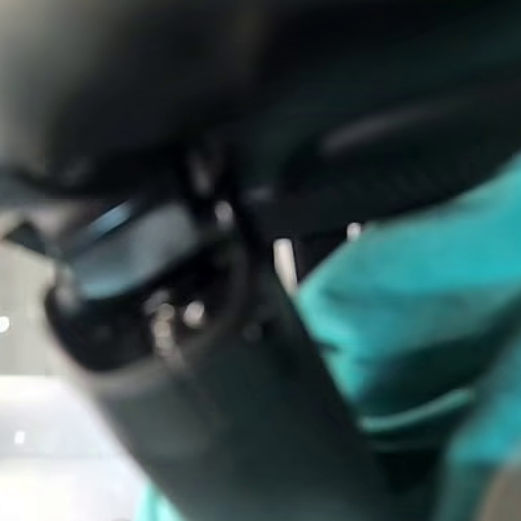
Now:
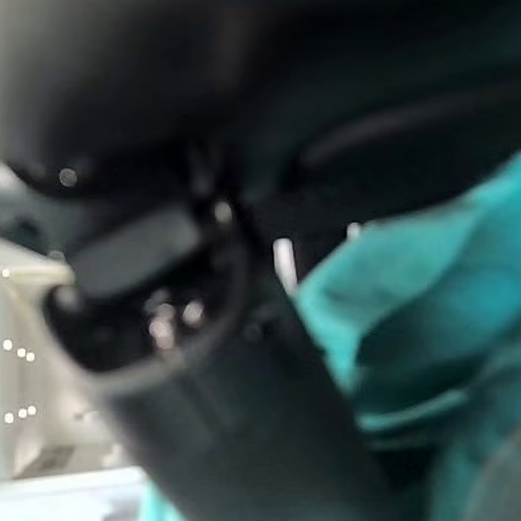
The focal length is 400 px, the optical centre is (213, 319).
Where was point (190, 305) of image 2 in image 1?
moved
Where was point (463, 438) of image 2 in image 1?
moved
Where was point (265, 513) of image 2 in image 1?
moved
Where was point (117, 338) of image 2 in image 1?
on the gripper
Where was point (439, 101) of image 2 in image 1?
on the gripper
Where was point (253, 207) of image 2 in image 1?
on the gripper
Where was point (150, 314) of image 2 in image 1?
moved
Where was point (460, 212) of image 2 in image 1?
moved
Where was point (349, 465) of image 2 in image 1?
on the gripper
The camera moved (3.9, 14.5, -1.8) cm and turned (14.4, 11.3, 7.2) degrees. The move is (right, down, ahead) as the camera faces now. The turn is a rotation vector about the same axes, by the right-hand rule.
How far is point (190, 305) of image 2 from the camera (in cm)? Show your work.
Same point in image 1: it moved, so can't triangulate
Depth ≈ 6.0 cm
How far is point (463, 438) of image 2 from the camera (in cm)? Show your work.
Same point in image 1: it moved, so can't triangulate
Depth ≈ 7.7 cm
